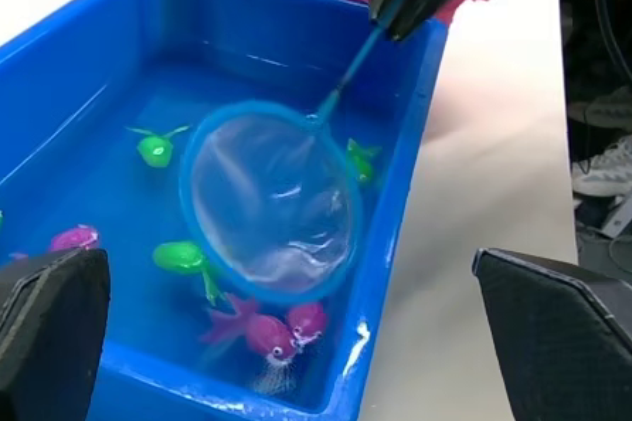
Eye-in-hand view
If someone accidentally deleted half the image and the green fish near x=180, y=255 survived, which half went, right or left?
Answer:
right
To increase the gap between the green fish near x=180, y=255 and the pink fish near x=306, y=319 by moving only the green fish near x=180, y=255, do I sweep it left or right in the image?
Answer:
left
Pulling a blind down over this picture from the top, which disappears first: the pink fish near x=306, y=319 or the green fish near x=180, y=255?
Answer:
the green fish
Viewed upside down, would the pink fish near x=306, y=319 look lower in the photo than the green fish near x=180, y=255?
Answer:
no
